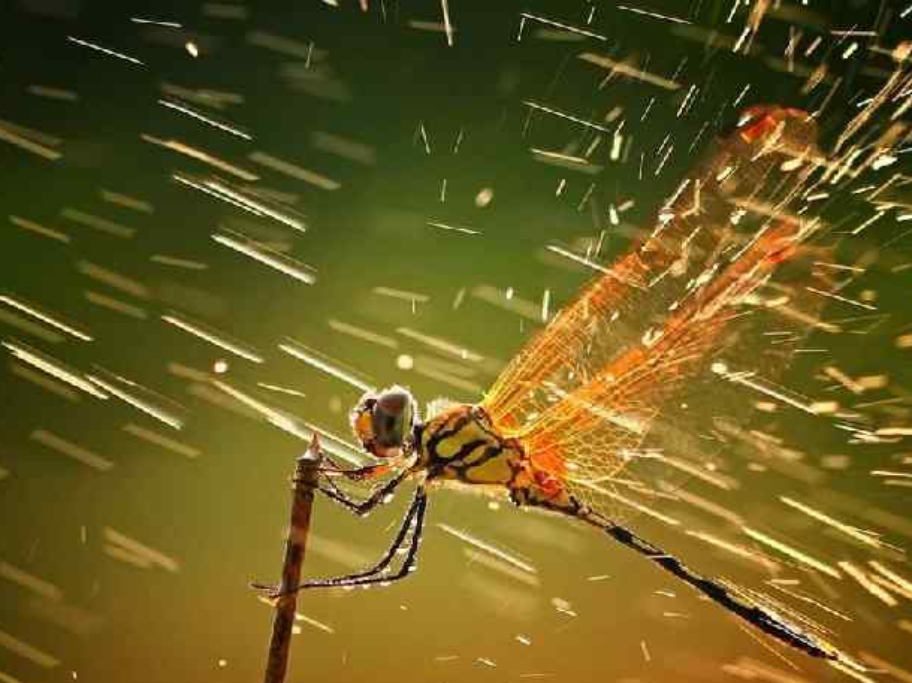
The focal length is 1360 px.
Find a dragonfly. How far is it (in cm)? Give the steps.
Pixel: (625, 366)
Opposite edges: (275, 595), (823, 165)
Apparent size = √((823 − 275)² + (595 − 165)²) = 697 px
Actual size ≈ 5.6 cm
Depth = focal length × actual size / apparent size = 1360 × 5.6 / 697 = 10.9 cm
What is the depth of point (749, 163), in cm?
10.7
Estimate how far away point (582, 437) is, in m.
0.11
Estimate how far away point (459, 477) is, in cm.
10.3
